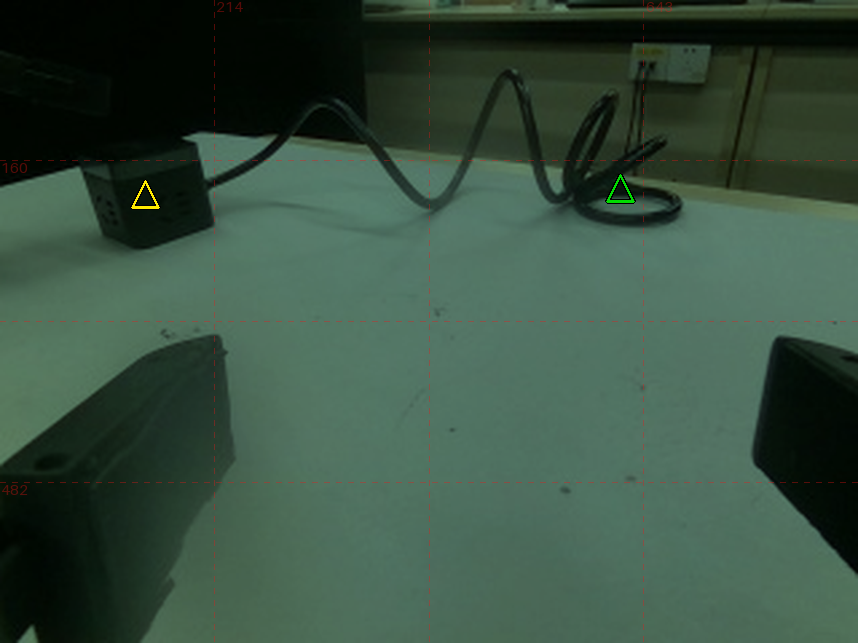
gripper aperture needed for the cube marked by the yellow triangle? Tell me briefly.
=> 0.072 meters wide.
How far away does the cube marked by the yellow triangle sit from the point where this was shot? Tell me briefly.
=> Roughly 0.359 meters from the viewpoint.
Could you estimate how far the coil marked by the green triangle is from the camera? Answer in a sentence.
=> The coil marked by the green triangle sits about 0.415 meters away.
